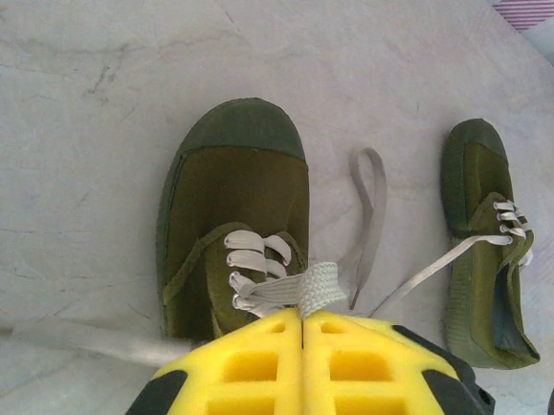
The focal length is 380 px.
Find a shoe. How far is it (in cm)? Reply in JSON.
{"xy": [483, 323], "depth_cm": 34.8}
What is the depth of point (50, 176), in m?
0.208
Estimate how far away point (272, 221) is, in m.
0.228
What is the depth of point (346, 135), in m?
0.344
